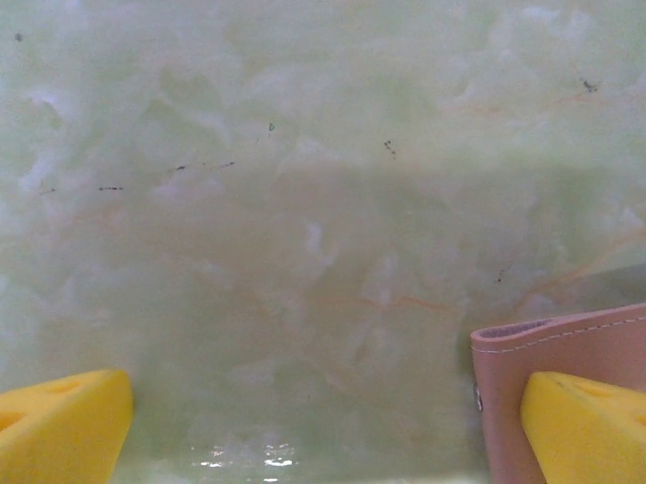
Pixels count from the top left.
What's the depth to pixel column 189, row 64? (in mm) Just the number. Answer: 94
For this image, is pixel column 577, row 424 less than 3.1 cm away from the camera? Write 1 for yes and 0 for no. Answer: 0
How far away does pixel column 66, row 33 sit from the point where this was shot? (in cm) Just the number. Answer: 9.2
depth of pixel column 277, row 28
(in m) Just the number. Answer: 0.094
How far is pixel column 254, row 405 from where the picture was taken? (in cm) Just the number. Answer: 9.7
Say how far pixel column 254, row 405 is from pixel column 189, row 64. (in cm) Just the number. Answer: 8.4
